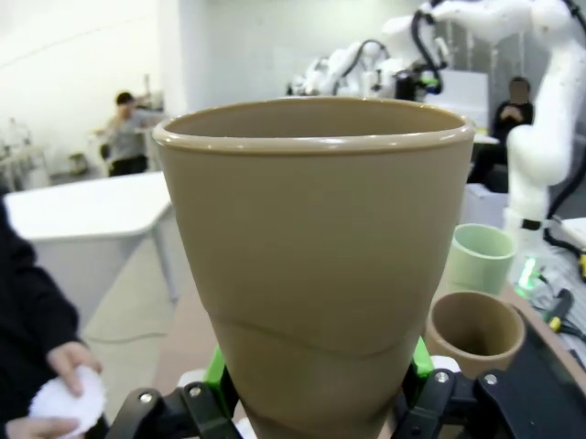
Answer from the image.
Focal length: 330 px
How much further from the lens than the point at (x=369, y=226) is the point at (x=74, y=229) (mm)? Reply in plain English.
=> From the camera, the point at (x=74, y=229) is more distant than the point at (x=369, y=226) by 807 mm.
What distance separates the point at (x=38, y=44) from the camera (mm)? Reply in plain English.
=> The camera's distance to the point at (x=38, y=44) comes out to 3214 mm.
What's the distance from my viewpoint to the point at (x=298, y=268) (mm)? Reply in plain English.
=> The scene depth at the point at (x=298, y=268) is 63 mm.
